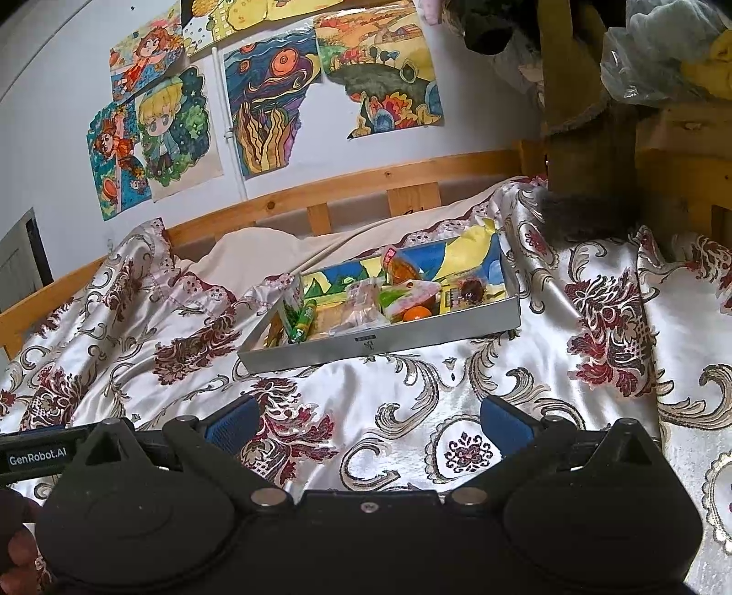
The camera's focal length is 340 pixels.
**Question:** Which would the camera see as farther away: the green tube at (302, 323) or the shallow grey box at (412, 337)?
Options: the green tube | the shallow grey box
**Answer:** the green tube

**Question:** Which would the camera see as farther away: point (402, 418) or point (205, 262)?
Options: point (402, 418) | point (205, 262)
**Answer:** point (205, 262)

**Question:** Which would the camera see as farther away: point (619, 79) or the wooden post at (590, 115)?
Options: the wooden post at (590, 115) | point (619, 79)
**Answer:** the wooden post at (590, 115)

